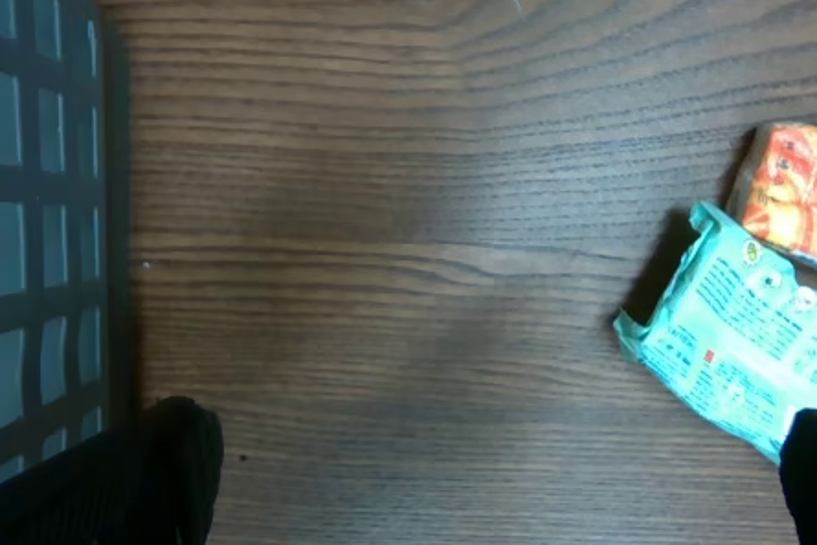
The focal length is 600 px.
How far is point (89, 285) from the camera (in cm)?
20.6
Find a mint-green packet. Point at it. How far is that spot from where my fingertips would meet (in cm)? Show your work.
Where the fingertips would meet: pixel (490, 436), depth: about 9.5 cm
Mint-green packet: pixel (757, 347), depth: about 25.0 cm
Ahead = object depth - fingertip depth = 25.0 - 9.5 = 15.5 cm
Right of the fingertips: about 11.1 cm
Down from the fingertips: about 1.8 cm
Distance = sqrt(ahead^2 + right^2 + down^2) = sqrt(15.5^2 + 11.1^2 + 1.8^2) = 19.1 cm
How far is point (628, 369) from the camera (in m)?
0.27
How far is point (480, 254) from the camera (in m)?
0.27
